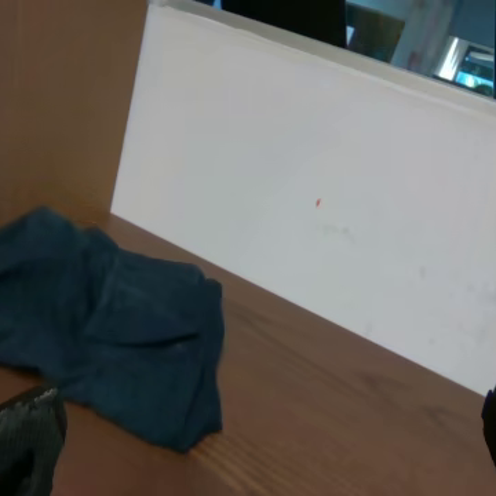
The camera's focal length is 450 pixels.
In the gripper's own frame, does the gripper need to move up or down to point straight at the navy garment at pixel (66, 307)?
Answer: down
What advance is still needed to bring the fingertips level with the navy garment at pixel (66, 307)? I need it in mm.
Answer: 321
